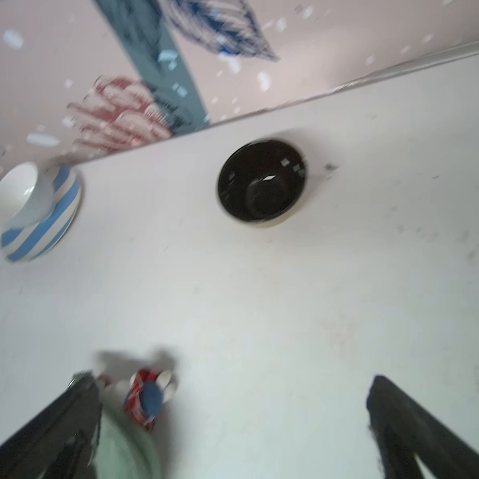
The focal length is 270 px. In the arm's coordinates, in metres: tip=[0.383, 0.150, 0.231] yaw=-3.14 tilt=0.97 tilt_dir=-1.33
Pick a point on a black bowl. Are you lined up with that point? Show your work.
Black bowl: at (262, 178)
Spot straight below the gripper: (302, 384)
Gap right in the picture ≈ -0.027 m
Gap up in the picture ≈ 0.231 m
Picture right, in the arm's axes = (cos(yaw), sin(yaw)) = (cos(-3.14), sin(-3.14)) = (-1.000, -0.002)
Picture up, in the arm's axes = (-sin(yaw), cos(yaw)) = (0.002, -1.000)
Move = gap right × picture right + gap up × picture up = -0.027 × (-1.000, -0.002) + 0.231 × (0.002, -1.000) = (0.027, -0.231) m
Goal = tip + move = (0.383, 0.150) + (0.027, -0.231) = (0.410, -0.081) m
Length of the move = √(0.027² + (-0.231)²) = 0.233 m
Lined up (within 0.02 m)? 0.233 ≥ 0.02, so no
